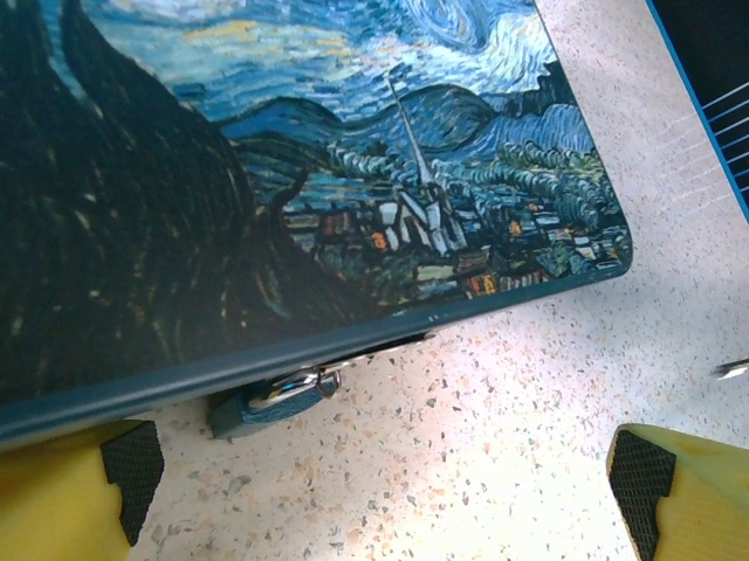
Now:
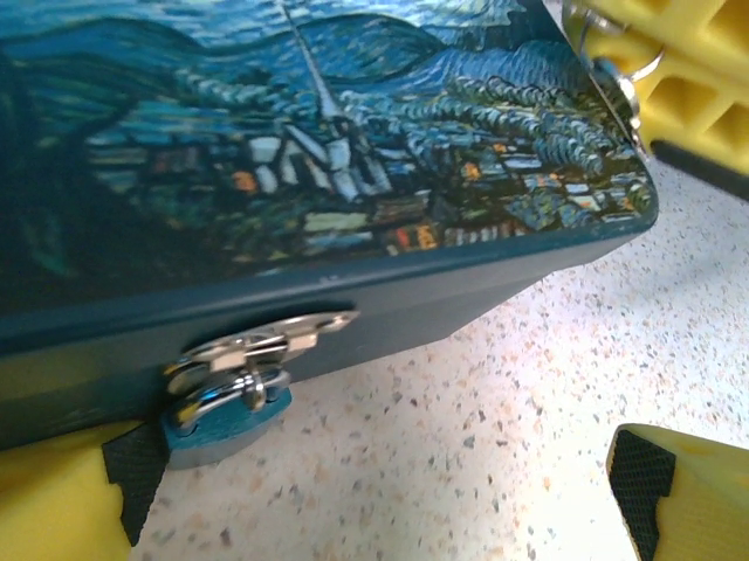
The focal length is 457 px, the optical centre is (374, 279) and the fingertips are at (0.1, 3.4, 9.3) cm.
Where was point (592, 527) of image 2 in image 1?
[516, 490]
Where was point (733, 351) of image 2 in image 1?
[654, 374]
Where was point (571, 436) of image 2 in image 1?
[513, 415]
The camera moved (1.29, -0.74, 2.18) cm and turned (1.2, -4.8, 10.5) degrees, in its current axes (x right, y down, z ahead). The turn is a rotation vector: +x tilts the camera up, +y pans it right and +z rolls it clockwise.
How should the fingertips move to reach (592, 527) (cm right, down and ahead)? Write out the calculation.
Same point in image 1: (516, 490)
Lens distortion: small
With the camera's turn undone = (516, 490) rotated by (-1.2, 4.8, -10.5) degrees = (600, 475)
Parallax in y = 475 − 527 = -52 px
Pixels from centre = 475 − 279 = 196 px
Depth = (focal length × move down − pixels from centre × move ahead) / parallax = (457 × (-0.74) − 196 × 2.18) / (-52) = (-338.18 − 427.28) / (-52) = -765.46 / (-52) = 14.7 cm
Right of the camera ≈ 7.1 cm
Down from the camera ≈ 8.1 cm
Offset = (right, down, depth) − fingertips = (7.1, 8.1, 14.7) − (0.1, 3.4, 9.3) = (7.0, 4.7, 5.4) cm
Between the fingers? no
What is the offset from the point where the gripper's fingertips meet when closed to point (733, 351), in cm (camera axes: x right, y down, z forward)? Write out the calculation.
Same point in image 1: (654, 374)
Lens distortion: small
With the camera's turn undone = (654, 374) rotated by (-1.2, 4.8, -10.5) degrees = (725, 330)
Parallax in y = 330 − 351 = -21 px
Pixels from centre = 330 − 279 = 51 px
Depth = (focal length × move down − pixels from centre × move ahead) / parallax = (457 × (-0.74) − 51 × 2.18) / (-21) = (-338.18 − 111.18) / (-21) = -449.36 / (-21) = 21.4 cm
Right of the camera ≈ 17.0 cm
Down from the camera ≈ 3.4 cm
Offset = (right, down, depth) − fingertips = (17.0, 3.4, 21.4) − (0.1, 3.4, 9.3) = (16.9, 0.0, 12.1) cm
Between the fingers? no
